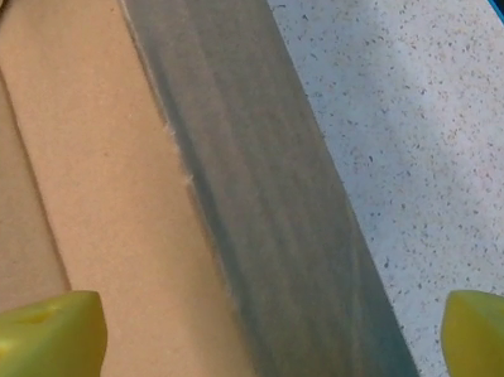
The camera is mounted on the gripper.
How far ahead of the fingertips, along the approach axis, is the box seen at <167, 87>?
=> Roughly 1.2cm ahead of the tips.
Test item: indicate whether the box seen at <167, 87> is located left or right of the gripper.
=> Left, judging by the image.
